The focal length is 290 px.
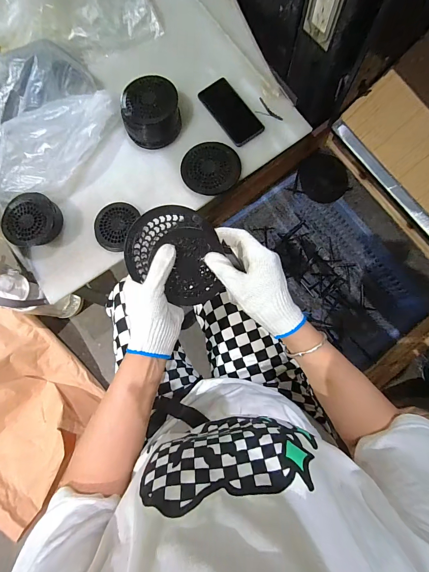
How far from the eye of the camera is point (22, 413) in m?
0.900

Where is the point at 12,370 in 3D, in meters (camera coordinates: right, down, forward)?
(-0.608, 0.254, 0.874)

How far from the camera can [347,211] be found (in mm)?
768

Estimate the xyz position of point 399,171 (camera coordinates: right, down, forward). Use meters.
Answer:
(0.405, -0.251, 0.636)

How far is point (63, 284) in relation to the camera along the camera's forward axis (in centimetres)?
61.3

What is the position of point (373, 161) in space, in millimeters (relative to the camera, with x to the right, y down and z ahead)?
(361, -284, 659)

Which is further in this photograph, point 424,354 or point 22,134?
point 424,354

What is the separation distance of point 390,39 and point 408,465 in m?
0.655

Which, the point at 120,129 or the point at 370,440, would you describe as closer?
the point at 370,440

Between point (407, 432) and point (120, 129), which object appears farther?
point (120, 129)

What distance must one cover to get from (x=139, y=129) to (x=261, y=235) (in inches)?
14.93

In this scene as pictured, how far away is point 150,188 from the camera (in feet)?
2.099

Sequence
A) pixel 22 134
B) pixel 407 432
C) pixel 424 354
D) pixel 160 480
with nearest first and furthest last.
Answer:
1. pixel 160 480
2. pixel 407 432
3. pixel 22 134
4. pixel 424 354

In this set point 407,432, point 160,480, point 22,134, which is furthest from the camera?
point 22,134

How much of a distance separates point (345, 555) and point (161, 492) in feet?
0.471

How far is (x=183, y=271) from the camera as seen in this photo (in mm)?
378

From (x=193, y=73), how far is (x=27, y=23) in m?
0.365

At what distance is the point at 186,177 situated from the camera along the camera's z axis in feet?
2.026

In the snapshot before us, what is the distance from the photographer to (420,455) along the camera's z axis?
287 millimetres

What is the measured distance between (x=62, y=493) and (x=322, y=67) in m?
0.805

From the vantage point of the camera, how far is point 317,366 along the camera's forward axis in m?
0.363

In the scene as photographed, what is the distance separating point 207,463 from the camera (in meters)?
0.272

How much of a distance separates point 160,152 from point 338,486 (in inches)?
26.05
